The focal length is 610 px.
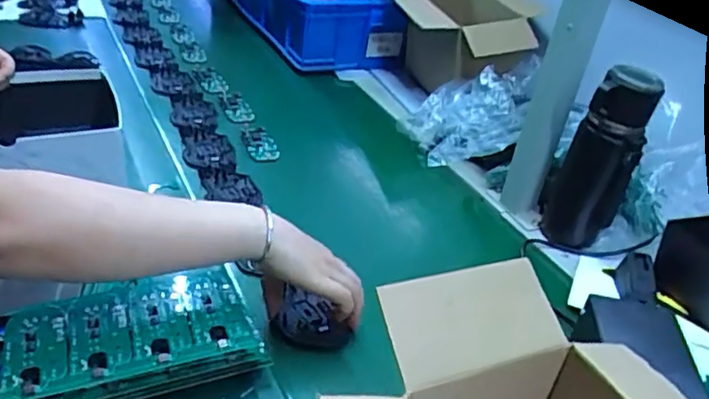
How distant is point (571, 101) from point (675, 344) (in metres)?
0.342

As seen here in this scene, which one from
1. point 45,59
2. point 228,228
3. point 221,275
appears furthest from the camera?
point 45,59

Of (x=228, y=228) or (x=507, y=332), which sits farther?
(x=228, y=228)

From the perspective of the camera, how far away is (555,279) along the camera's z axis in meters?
0.796

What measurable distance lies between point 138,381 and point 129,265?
95 mm

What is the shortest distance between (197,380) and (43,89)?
1.654 ft

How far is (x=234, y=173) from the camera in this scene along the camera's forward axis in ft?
2.748

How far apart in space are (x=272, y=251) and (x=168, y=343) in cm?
11.8

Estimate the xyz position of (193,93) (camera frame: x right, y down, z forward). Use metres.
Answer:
(-0.277, -0.182, 1.056)

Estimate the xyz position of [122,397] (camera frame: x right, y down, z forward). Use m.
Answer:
(-0.189, 0.161, 0.500)

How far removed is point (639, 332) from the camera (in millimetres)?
594

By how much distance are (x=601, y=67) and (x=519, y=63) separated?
26.6 centimetres

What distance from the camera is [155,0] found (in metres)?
1.366

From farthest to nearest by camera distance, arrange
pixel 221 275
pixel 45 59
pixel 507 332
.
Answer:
pixel 45 59 → pixel 221 275 → pixel 507 332

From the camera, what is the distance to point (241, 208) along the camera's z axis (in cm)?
55.3

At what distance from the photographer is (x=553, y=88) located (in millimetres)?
815

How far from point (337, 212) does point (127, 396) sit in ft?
1.377

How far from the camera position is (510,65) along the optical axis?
3.370ft

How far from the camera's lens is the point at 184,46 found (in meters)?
1.179

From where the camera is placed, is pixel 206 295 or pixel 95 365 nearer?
pixel 95 365

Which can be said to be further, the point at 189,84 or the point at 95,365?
the point at 189,84

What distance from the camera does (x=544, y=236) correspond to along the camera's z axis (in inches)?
33.62

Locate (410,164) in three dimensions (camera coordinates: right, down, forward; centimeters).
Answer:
(9.2, -5.9, 101.8)
